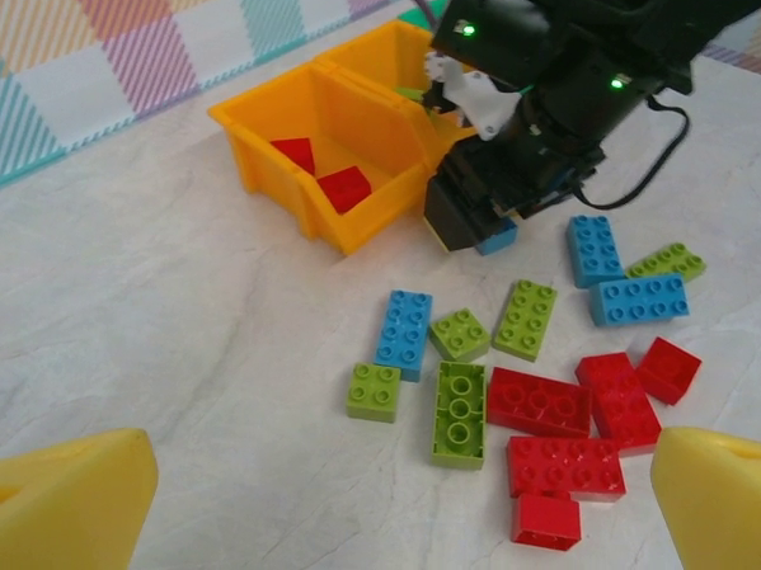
From the camera's viewpoint, on which side of the small blue lego at (x=593, y=255) is the lime green lego at (x=459, y=446) not located: left or right? Format: JSON
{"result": "right"}

If the small blue lego at (x=593, y=255) were pushed directly toward the centre of the photo, which way would it move in the image, right or left? Format: JSON
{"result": "left"}

After mirroring the image top-to-bottom, which would appear higher, the lime green lego at (x=459, y=446) or the small blue lego at (x=593, y=255)? Format: JSON
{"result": "the lime green lego"}

In a y-up frame laid over the photo, is the y component of the offset vector from the lime green lego at (x=459, y=446) toward the small blue lego at (x=593, y=255) positive or negative? Format: JSON
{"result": "positive"}

